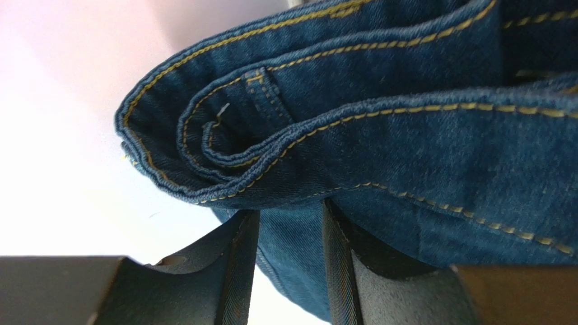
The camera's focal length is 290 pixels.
Input: Is the gripper currently to the right of the navy cloth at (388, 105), so that it must move left? Return a boolean.
Output: False
